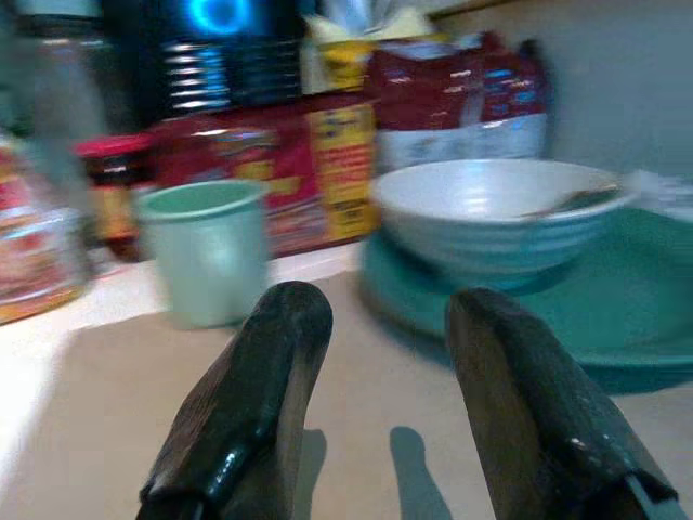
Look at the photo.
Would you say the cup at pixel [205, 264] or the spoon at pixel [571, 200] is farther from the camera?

The spoon

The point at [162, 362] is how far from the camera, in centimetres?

25.3 cm

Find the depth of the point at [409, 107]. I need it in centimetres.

36.9 cm

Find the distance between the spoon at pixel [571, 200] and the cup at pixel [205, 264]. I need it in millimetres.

251 mm

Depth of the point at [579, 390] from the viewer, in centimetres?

6.2 cm

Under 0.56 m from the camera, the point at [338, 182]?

Yep

